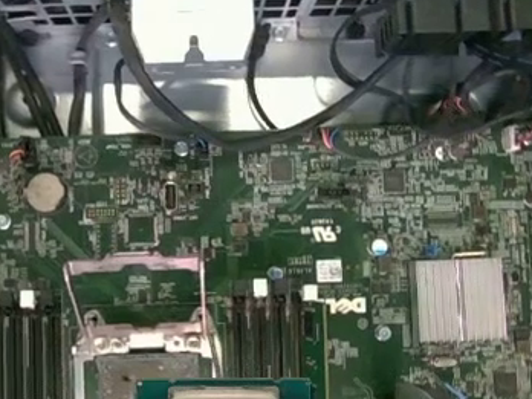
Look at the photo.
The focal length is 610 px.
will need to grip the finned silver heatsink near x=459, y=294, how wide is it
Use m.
0.046 metres
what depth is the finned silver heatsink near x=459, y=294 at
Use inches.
11.9 inches
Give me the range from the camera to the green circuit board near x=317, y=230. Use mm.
314 millimetres
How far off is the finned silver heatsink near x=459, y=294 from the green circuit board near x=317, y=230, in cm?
7.7 centimetres
